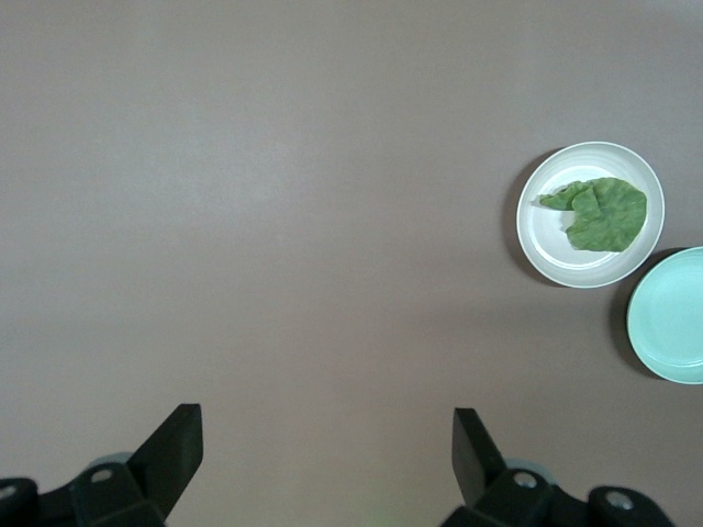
Query: is point [367, 491] behind the lettuce at pixel [600, 211] depth-wise
Answer yes or no.
Result: Yes
Query: Tell me how far into the scene the mint-green plate at pixel [672, 320] sits, measured from the camera. Give it in centimetres. A rough figure will do. Leave out the unit.
Result: 61
Query: How far is point [86, 250] from where the picture was taken in centimetres? A rough figure will do. Leave out the unit.
Result: 62
Query: Roughly how far is the lettuce at pixel [600, 211] from the beige plate at pixel [546, 244] in the actual scene in centimetres? A rough figure will do. Leave out the unit.
Result: 8
